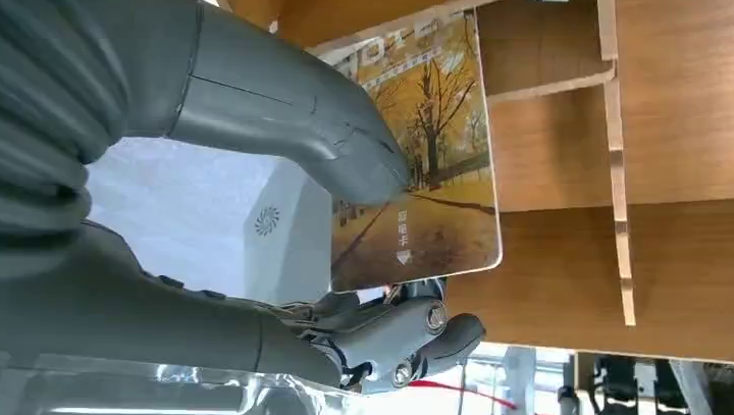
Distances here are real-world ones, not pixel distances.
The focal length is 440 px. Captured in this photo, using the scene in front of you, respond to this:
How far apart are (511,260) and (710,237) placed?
7.8 centimetres

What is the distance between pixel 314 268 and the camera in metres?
1.238

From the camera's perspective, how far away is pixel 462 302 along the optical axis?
0.202 m

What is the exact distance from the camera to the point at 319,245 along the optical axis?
125.8cm

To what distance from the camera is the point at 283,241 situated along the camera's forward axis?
3.896 feet

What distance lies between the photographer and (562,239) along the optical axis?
193 mm

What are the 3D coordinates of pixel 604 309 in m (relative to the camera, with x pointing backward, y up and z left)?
(-0.170, -0.041, -0.095)

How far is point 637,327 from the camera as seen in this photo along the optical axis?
0.161 metres

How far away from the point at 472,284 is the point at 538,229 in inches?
1.57

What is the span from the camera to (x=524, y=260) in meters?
0.196

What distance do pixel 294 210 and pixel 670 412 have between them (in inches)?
57.40

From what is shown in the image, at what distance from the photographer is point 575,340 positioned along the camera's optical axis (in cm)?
17.0

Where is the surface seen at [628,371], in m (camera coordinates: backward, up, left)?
(-1.611, -0.632, -1.006)

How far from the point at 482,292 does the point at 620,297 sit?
57 mm

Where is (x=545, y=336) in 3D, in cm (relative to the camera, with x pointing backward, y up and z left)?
(-17.6, -5.4, -7.4)

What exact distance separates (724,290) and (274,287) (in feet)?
3.505

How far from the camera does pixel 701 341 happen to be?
0.149 meters

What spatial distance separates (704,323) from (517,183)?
9.0 cm
